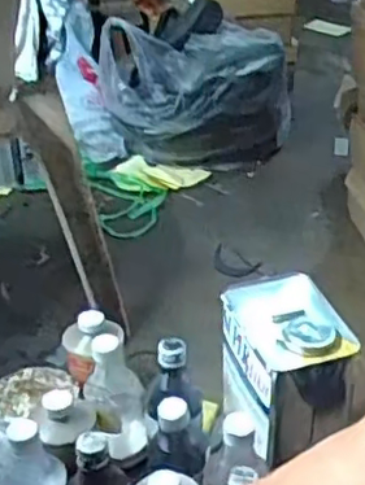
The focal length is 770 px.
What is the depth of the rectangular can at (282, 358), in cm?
87.2
